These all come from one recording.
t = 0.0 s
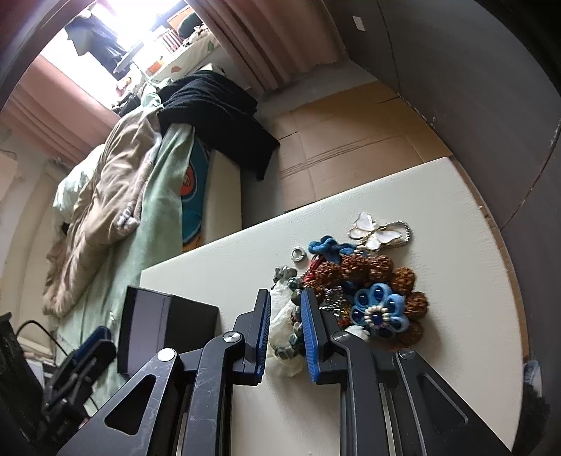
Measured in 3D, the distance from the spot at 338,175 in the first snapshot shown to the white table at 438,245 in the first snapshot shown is 0.672 m.
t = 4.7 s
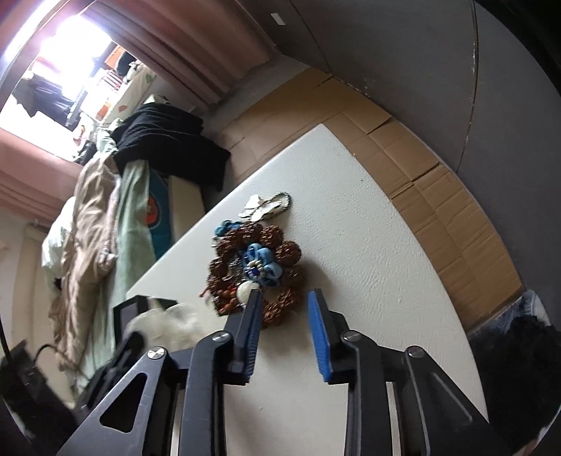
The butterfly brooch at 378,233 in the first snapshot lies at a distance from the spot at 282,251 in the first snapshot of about 0.087 m.
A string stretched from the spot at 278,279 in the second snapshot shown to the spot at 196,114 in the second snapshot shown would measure 1.574 m.
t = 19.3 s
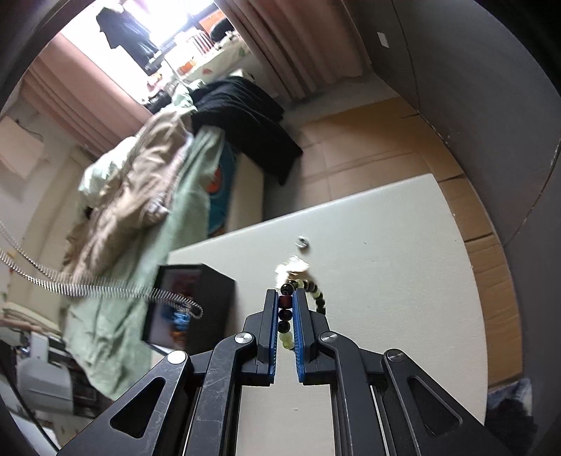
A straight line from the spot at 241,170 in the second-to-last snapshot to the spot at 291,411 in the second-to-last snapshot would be 0.940 m long.
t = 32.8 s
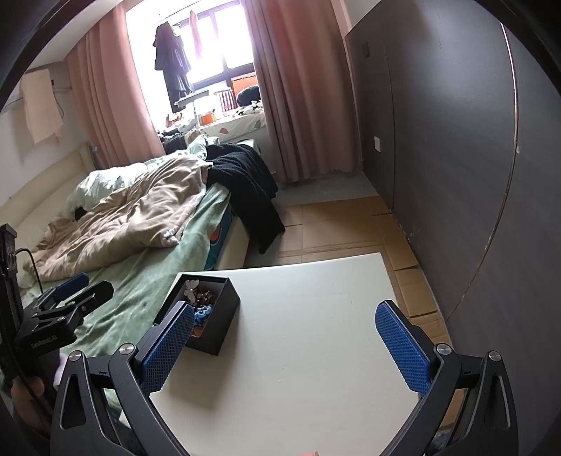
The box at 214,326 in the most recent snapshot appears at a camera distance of 0.289 m.
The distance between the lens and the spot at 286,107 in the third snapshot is 1.378 m.
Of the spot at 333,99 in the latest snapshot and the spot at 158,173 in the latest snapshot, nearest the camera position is the spot at 158,173 in the latest snapshot.
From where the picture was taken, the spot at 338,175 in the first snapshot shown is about 0.751 m away.
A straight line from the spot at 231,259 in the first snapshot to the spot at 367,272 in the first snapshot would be 0.143 m long.
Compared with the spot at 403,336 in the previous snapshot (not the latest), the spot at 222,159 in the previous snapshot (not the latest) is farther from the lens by 0.530 m.
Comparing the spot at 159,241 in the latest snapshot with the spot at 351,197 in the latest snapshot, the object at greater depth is the spot at 351,197 in the latest snapshot.
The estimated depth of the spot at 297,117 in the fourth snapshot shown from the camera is 1.401 m.
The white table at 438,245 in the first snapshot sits 0.132 m from the camera.
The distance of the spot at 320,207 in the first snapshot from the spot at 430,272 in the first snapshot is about 0.111 m.
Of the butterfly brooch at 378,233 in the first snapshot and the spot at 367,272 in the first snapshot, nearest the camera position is the spot at 367,272 in the first snapshot.
